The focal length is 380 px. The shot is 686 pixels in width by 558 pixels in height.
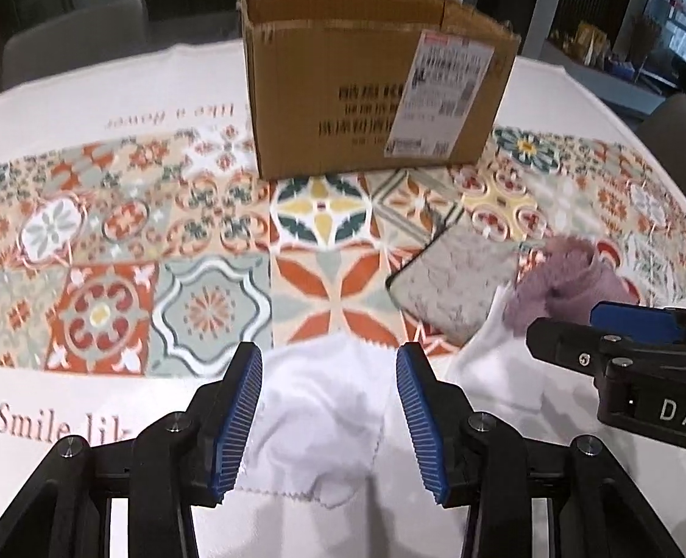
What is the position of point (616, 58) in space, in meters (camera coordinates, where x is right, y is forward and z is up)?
(1.974, 1.782, 1.511)

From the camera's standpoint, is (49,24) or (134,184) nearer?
(134,184)

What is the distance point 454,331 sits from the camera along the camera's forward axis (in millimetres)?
245

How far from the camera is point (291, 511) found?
0.186 m

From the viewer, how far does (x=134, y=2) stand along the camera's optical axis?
18.80 inches

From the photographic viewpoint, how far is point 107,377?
217 mm

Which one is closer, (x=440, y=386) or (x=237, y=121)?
(x=440, y=386)

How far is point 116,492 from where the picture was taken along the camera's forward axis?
6.5 cm

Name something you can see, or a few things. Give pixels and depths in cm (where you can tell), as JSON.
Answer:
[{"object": "cardboard box", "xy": [370, 77], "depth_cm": 26.1}, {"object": "table", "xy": [28, 452]}, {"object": "patterned tablecloth", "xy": [89, 269], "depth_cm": 26.3}]

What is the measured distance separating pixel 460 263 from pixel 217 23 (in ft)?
10.153

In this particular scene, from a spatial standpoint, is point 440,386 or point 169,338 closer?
point 440,386

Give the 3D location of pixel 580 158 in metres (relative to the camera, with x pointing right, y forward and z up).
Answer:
(0.326, 0.418, 0.158)

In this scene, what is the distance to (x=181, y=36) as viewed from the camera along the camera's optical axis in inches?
87.00

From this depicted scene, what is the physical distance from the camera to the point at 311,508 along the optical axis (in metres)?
0.188

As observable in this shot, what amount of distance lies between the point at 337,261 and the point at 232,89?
315 millimetres

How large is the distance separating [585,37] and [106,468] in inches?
108.96

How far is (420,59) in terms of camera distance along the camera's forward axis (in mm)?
255

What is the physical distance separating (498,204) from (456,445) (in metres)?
0.316
